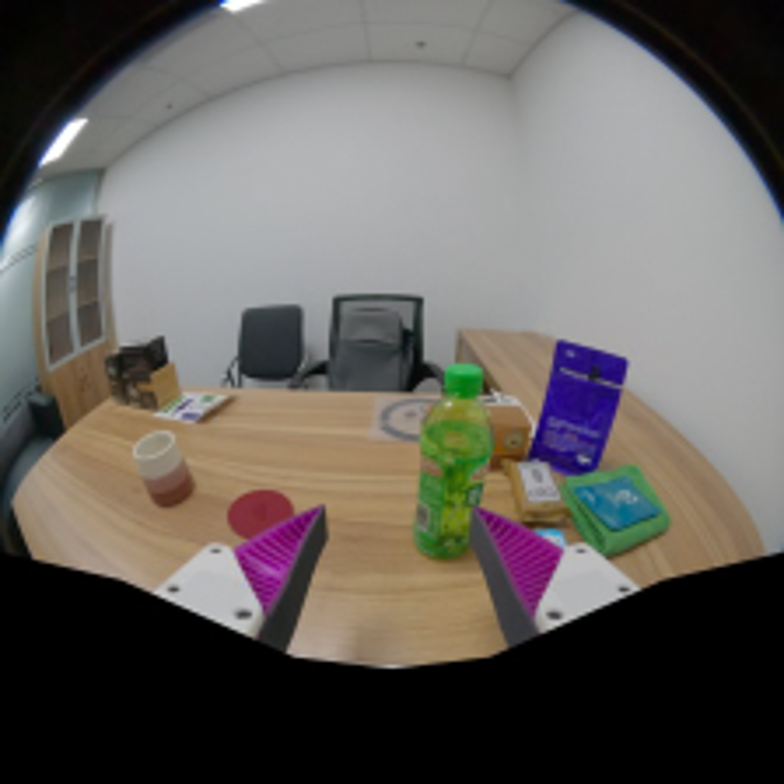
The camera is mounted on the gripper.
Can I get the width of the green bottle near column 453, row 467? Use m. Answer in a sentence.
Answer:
The real width of the green bottle near column 453, row 467 is roughly 0.056 metres.
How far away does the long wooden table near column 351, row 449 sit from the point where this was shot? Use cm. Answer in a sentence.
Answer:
The camera sees the long wooden table near column 351, row 449 at a depth of 48.2 centimetres.
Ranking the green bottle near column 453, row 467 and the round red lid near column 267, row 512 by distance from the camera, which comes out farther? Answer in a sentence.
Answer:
Comparing the round red lid near column 267, row 512 and the green bottle near column 453, row 467, the more distant object is the round red lid.
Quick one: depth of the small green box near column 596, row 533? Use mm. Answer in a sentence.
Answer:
The camera sees the small green box near column 596, row 533 at a depth of 267 millimetres.
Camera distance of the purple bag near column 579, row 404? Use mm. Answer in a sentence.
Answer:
From the lens, the purple bag near column 579, row 404 is about 385 millimetres away.
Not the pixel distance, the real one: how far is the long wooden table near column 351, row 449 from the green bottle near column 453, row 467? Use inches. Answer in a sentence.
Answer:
The distance separating the long wooden table near column 351, row 449 and the green bottle near column 453, row 467 is roughly 10.7 inches.
